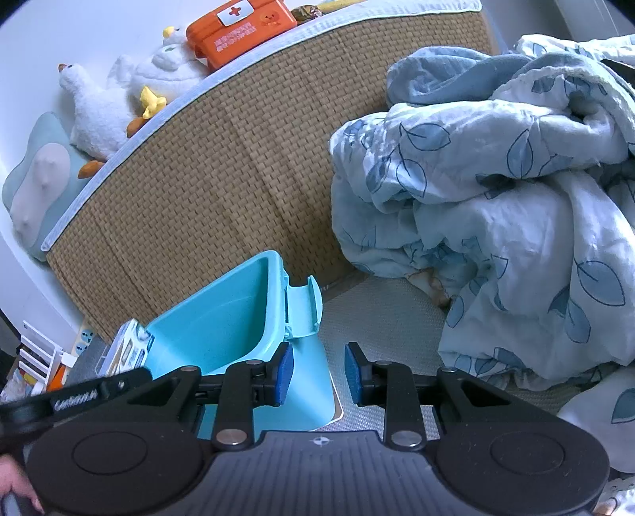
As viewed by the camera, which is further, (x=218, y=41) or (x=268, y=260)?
(x=218, y=41)

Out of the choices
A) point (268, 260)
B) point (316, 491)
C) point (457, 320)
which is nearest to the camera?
point (316, 491)

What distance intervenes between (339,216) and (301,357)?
208 mm

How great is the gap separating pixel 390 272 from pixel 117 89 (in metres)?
0.650

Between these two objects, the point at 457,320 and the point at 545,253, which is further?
the point at 457,320

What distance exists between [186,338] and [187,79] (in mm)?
472

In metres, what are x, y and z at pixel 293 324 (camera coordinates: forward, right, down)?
(0.279, -0.024, 0.040)

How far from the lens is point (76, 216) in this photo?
1.426 feet

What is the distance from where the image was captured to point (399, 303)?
0.380 meters

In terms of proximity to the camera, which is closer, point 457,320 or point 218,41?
point 457,320

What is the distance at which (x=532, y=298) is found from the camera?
183mm

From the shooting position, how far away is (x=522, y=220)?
173mm

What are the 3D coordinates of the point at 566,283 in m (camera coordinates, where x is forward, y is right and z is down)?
(0.159, 0.179, 0.001)

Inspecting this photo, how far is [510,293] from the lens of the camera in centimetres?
19.7

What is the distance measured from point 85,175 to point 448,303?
2.196ft

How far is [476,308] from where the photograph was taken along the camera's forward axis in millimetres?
257

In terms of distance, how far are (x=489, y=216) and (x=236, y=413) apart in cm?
20.9

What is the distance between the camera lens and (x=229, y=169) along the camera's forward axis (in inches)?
17.90

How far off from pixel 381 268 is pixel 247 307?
0.189m

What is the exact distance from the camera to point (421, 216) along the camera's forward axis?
10.90 inches

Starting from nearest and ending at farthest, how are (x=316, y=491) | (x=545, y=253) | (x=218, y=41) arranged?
1. (x=316, y=491)
2. (x=545, y=253)
3. (x=218, y=41)

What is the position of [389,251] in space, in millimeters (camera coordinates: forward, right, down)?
(377, 92, -40)

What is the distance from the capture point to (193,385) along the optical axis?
0.075 m
